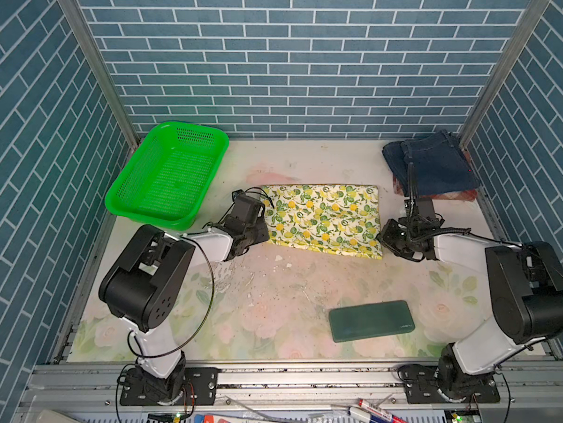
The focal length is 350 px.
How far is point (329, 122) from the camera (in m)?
1.230
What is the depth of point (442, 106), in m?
1.179
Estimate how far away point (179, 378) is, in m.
0.672
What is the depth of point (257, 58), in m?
1.029
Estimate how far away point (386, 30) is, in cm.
96.4
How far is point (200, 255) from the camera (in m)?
0.516
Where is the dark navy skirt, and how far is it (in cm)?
(438, 163), 109.4 cm
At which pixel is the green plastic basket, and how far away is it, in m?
(167, 179), 1.126 m
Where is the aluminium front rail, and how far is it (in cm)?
(50, 403), 74.2 cm
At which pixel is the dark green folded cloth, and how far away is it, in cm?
(391, 317), 84.2 cm
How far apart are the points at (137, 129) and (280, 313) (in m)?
0.825
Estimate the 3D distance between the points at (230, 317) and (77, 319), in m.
0.382
